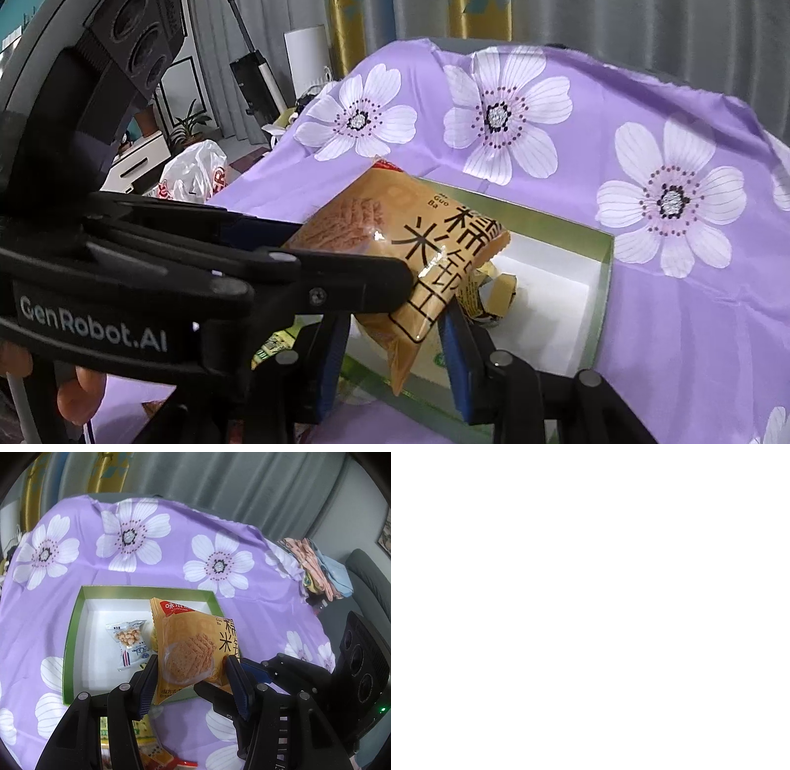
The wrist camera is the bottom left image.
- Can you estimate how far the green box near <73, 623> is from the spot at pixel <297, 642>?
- It's about 63.8 cm.
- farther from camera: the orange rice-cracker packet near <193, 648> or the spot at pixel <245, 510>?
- The spot at pixel <245, 510> lies farther out.
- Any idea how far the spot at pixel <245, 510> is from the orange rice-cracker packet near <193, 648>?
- Somewhere around 104.0 cm.
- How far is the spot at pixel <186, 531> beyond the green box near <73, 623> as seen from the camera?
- Close to 21.6 cm.
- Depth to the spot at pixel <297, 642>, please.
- Roughly 45.8 cm.
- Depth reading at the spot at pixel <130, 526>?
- Somewhere near 33.2 cm.
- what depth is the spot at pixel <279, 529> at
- Approximately 88.5 cm.
